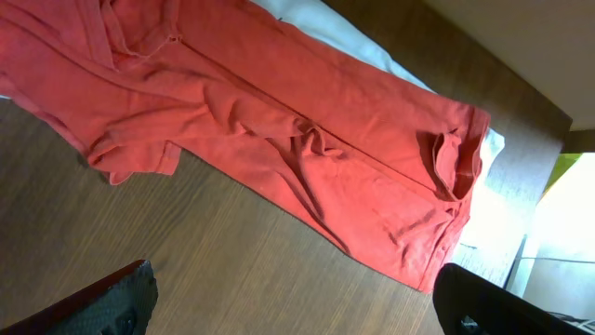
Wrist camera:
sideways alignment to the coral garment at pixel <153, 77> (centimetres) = left: 12.9
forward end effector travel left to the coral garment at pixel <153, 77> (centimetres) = 20.8
